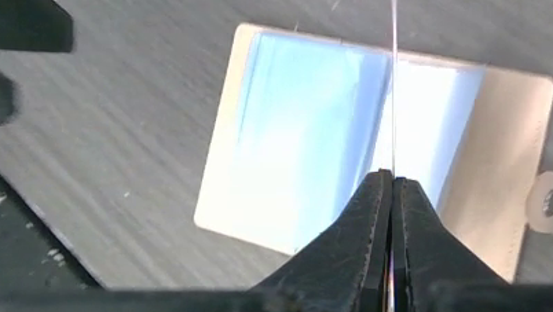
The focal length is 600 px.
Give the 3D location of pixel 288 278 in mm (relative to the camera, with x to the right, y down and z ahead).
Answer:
(2, 17, 86)

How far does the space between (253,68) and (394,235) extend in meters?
0.204

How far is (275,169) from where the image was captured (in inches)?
11.44

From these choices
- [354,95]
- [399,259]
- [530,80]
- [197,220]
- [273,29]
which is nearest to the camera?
[399,259]

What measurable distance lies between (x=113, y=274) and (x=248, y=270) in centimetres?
8.3

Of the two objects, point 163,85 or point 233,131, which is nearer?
point 233,131

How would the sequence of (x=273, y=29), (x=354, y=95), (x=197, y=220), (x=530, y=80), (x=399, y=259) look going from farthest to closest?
(x=197, y=220) > (x=273, y=29) > (x=354, y=95) > (x=530, y=80) > (x=399, y=259)

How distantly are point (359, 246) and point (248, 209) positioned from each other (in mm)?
205

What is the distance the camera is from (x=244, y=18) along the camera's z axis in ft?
1.027

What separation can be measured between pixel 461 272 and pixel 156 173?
0.876 ft

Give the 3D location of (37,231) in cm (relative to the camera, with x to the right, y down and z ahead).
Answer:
(-13.2, 4.2, 37.5)

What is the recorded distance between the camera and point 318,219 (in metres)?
0.280

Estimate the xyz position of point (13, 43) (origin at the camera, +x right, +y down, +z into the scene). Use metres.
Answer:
(-0.086, -0.038, 0.219)

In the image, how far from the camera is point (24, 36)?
0.218 metres

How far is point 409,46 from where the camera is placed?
267 mm

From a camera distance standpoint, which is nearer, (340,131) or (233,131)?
(340,131)

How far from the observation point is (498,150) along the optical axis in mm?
241

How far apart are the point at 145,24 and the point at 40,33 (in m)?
0.131

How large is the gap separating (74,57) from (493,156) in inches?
9.75

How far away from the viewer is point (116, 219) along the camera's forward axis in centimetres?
34.7

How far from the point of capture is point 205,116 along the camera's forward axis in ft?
1.056

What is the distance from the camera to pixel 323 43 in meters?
0.280

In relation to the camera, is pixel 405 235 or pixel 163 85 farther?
pixel 163 85
